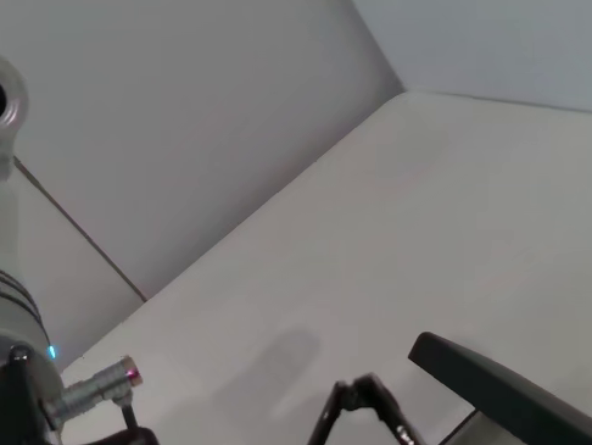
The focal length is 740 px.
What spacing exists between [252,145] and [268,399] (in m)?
0.319

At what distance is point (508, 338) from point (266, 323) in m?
0.228

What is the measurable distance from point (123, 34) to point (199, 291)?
25.4 cm

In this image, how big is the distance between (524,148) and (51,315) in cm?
47.8

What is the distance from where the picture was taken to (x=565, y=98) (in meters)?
0.599

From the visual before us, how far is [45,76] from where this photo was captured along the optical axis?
68.7cm

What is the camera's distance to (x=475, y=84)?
2.331 ft

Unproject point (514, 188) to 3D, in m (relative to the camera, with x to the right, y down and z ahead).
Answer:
(0.169, -0.026, 0.566)

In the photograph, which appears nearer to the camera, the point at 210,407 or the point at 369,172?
the point at 210,407

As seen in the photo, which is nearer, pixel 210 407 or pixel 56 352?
pixel 210 407

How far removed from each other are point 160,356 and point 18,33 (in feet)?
1.027

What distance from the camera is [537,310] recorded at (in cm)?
45.5

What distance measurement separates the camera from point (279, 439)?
0.499 meters

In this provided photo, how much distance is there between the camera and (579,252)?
47.4 cm

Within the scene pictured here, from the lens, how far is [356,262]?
0.614 metres

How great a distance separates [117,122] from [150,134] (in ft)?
0.109

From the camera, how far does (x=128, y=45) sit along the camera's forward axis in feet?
2.319

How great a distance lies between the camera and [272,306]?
2.072ft

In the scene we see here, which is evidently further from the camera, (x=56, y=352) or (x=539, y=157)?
(x=56, y=352)

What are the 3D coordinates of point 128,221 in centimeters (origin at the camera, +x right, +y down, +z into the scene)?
(-16.8, -0.1, 74.9)

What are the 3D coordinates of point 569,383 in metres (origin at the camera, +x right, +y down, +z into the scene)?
(0.149, 0.088, 0.399)
